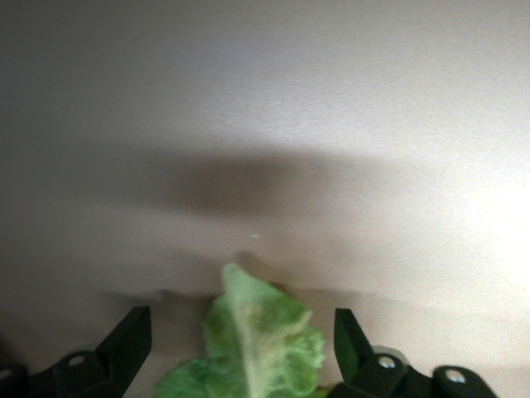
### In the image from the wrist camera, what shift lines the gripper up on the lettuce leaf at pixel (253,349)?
0.00 metres right, 0.01 metres down

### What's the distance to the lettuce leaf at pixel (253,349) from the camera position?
0.15 metres

